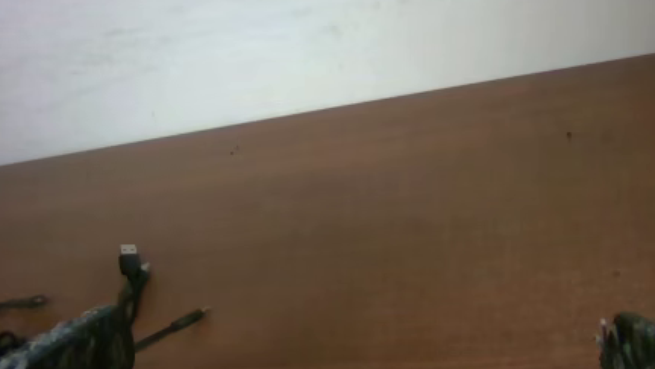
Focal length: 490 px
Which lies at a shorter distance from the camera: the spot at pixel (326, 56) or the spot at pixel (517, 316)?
It looks like the spot at pixel (517, 316) is nearer.
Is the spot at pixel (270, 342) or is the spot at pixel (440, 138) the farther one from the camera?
The farther one is the spot at pixel (440, 138).
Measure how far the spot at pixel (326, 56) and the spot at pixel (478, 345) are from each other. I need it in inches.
I'd say 16 in.
